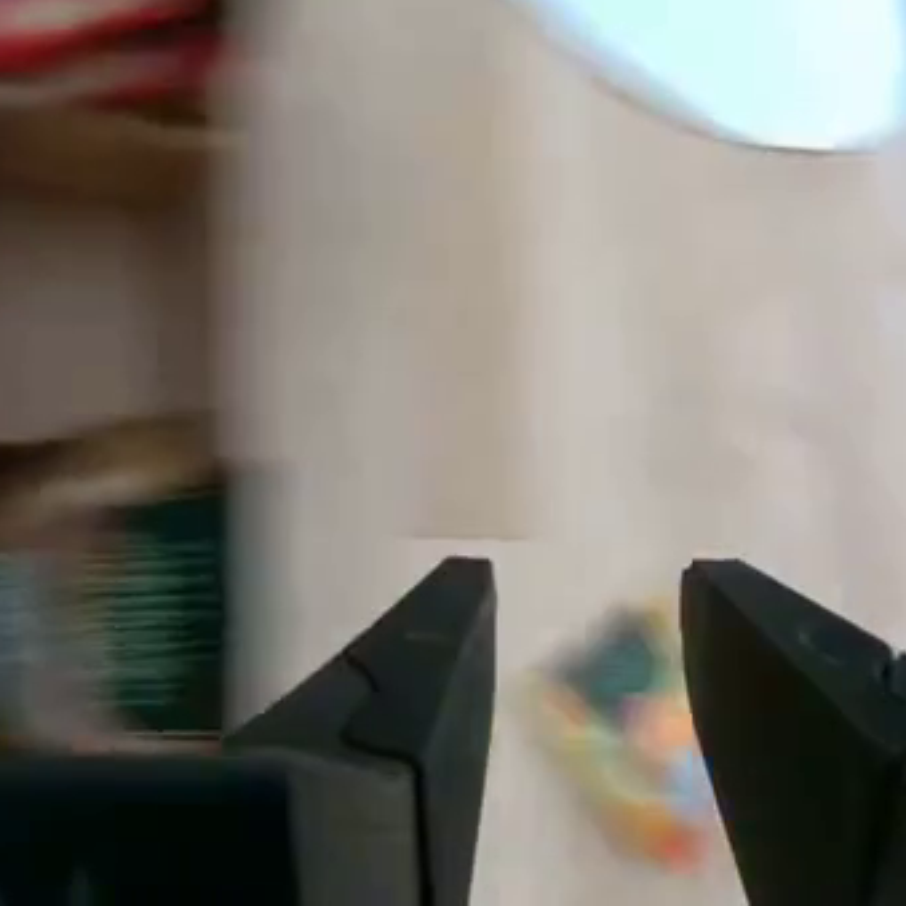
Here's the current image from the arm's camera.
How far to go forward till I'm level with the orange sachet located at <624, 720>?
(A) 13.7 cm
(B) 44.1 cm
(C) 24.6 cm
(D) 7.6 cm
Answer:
(A)
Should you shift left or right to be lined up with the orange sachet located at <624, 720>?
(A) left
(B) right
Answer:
(B)
